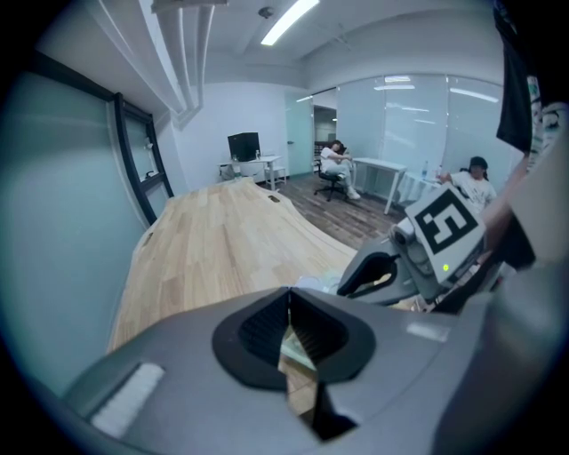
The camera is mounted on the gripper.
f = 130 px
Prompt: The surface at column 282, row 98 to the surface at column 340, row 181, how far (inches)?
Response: Best guess: 106 inches.

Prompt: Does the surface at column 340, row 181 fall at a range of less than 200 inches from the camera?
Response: Yes

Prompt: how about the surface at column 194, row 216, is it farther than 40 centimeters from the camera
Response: Yes

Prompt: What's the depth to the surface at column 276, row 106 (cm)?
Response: Somewhere near 276 centimeters.

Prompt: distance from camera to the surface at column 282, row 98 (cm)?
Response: 271 centimeters or so.

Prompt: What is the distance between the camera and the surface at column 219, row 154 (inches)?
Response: It's about 104 inches away.

